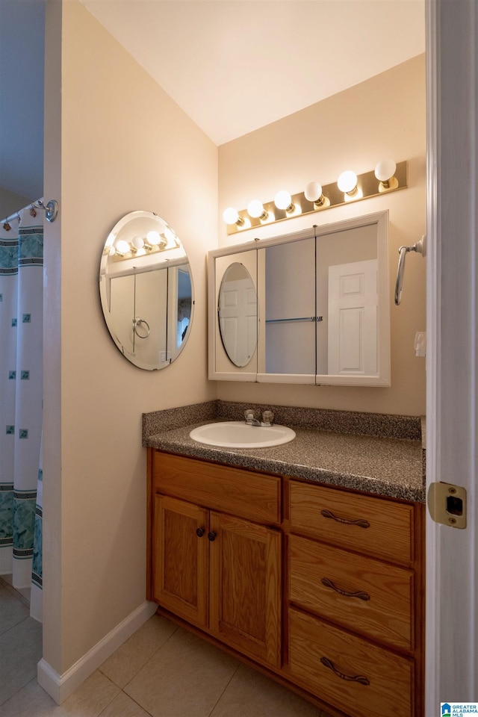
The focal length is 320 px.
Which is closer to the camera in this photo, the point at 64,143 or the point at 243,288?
the point at 64,143

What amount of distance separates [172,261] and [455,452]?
1.47 m

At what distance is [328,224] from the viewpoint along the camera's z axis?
1.50 meters

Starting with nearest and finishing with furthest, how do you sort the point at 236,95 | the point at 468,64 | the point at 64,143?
the point at 468,64 < the point at 64,143 < the point at 236,95

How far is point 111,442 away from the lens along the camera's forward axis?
1.30m

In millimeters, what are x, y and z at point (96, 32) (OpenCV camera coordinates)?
(-563, -1290, 1252)

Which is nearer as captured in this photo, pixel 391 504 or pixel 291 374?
pixel 391 504

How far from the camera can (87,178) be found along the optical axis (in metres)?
1.21

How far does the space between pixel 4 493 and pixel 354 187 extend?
240cm

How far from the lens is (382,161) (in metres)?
1.37

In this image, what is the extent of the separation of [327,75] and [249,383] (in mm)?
1561

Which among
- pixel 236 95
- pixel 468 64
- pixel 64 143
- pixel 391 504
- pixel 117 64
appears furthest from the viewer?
pixel 236 95

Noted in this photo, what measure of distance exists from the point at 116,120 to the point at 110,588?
194cm

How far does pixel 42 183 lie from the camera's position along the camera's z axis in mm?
2369

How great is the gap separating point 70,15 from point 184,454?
171 centimetres

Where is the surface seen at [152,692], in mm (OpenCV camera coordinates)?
(-310, 1200, 1136)

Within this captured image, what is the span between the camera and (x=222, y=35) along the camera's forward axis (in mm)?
1312

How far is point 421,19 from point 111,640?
2.77 metres

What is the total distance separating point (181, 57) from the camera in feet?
4.62

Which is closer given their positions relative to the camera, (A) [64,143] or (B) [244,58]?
(A) [64,143]

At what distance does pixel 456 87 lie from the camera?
482mm

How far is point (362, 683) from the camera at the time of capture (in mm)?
954

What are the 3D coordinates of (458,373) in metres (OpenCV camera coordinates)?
(0.34, 0.02, 0.49)
